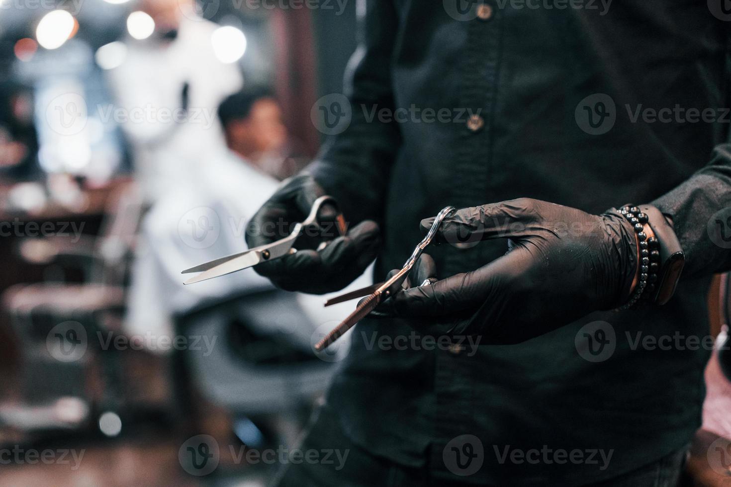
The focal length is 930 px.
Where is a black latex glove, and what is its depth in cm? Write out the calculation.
Position in the image: (530, 270)
Edges: (379, 307), (635, 246)
Apparent size = sqrt((635 - 379)**2 + (307 - 246)**2) = 263 px
Real size ~ 18.3 cm
Depth = focal length * real size / apparent size = 930 * 18.3 / 263 = 64.7 cm
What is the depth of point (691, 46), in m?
0.737
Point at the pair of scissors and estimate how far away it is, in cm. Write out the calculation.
Position in the image: (268, 248)
Edges: (183, 283), (341, 213)
Apparent size = sqrt((341 - 183)**2 + (283 - 213)**2) = 173 px
Real size ~ 14.7 cm
Depth = focal length * real size / apparent size = 930 * 14.7 / 173 = 79.0 cm
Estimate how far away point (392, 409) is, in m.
0.818
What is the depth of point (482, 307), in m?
0.637
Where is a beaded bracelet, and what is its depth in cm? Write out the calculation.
Position in the image: (644, 257)
Edges: (638, 208), (645, 301)
Apparent size = sqrt((645 - 638)**2 + (301 - 208)**2) = 93 px
Real size ~ 6.7 cm
Depth = focal length * real size / apparent size = 930 * 6.7 / 93 = 67.0 cm
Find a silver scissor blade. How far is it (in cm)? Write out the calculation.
Position in the image: (247, 258)
Edges: (184, 282), (298, 235)
Apparent size = sqrt((298 - 184)**2 + (282 - 235)**2) = 123 px
Real size ~ 10.3 cm
Depth = focal length * real size / apparent size = 930 * 10.3 / 123 = 77.9 cm
